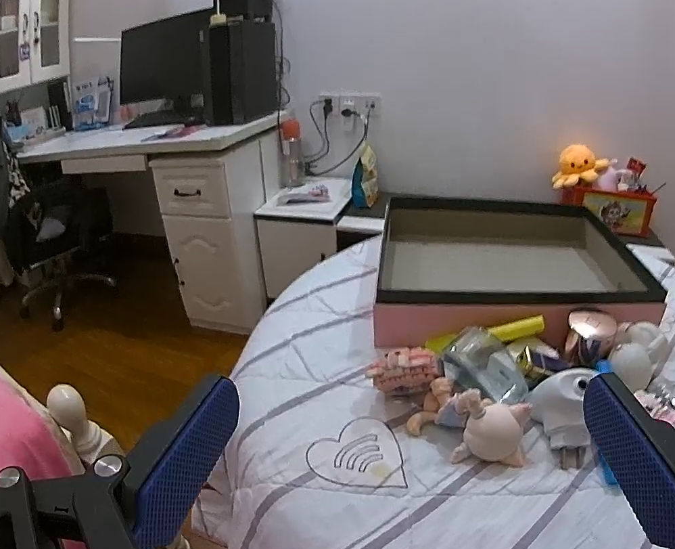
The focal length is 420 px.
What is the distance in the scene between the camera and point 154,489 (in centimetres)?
7.0

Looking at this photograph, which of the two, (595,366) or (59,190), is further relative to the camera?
(59,190)

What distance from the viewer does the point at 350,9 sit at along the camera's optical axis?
1.337m

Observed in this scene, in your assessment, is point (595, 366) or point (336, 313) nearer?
point (595, 366)

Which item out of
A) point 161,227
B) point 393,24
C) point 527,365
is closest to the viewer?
point 527,365

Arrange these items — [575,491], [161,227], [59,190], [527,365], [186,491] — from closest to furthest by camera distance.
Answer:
[186,491] → [575,491] → [527,365] → [59,190] → [161,227]

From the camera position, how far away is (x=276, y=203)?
1467mm

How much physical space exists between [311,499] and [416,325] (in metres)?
0.173

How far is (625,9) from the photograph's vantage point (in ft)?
3.320

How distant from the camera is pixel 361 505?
0.228 m

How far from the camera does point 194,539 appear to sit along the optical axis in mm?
784

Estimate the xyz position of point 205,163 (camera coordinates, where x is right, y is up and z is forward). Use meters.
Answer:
(-0.415, 0.332, 1.211)

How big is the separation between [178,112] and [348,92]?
74.1 centimetres

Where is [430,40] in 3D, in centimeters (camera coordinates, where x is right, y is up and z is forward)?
(31.1, 84.7, 131.6)

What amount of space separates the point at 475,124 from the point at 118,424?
161.7cm

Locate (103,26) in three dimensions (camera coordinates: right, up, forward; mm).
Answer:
(-1308, 1256, 1661)

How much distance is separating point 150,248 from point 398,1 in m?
1.761

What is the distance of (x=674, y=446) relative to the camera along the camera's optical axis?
60 millimetres

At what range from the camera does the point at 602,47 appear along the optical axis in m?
1.117

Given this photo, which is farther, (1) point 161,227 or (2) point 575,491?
(1) point 161,227

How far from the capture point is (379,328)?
0.356m

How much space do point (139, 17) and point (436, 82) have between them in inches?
58.10

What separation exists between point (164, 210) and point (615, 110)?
5.475ft
